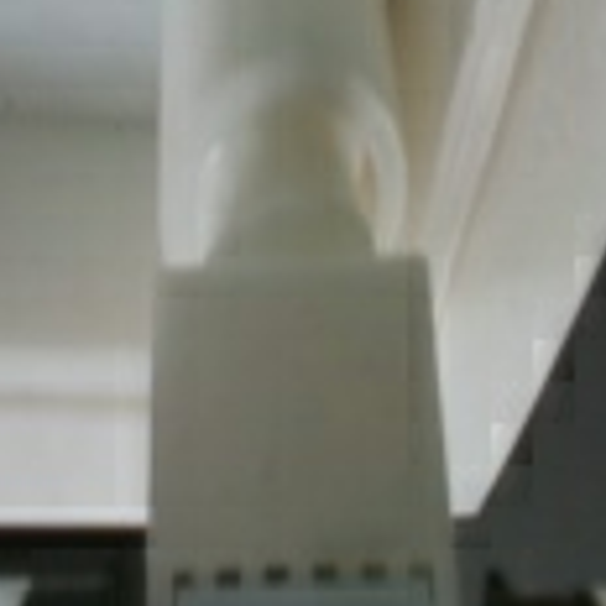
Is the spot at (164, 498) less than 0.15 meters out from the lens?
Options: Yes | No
Yes
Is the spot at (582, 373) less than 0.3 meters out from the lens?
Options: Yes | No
Yes
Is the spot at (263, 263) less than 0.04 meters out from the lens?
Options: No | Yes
No
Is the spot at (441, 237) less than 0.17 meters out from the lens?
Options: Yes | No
Yes
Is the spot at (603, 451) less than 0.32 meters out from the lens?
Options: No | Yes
Yes
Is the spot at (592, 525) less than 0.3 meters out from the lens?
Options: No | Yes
Yes
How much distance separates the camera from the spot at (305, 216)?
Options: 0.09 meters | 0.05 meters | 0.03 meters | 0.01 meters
0.09 meters
